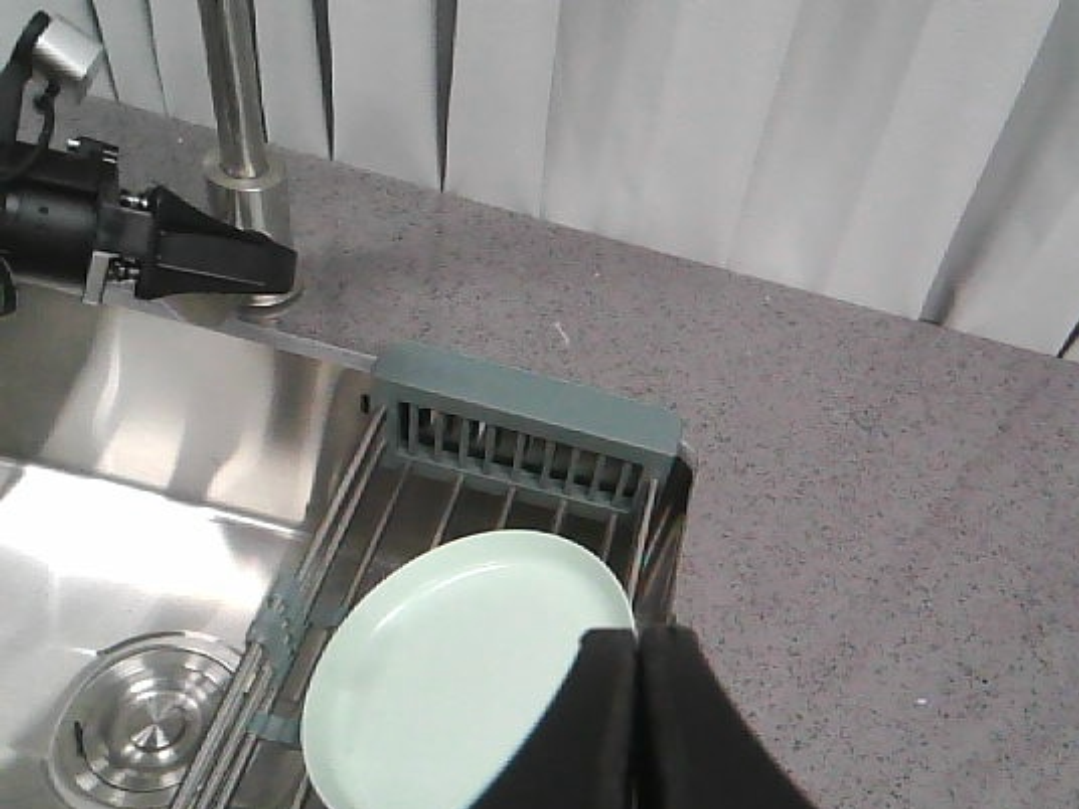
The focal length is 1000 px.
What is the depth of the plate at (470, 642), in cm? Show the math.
Physical size ≈ 17.8 cm
Edge pixels: (324, 804), (565, 539)
Apparent size = sqrt((565 - 324)^2 + (804 - 539)^2) = 358 px
Distance from the camera = focal length * physical size / apparent size = 1000 * 17.8 / 358 = 49.7 cm
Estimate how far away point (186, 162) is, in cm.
68.5
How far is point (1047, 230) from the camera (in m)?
0.654
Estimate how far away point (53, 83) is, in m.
0.438
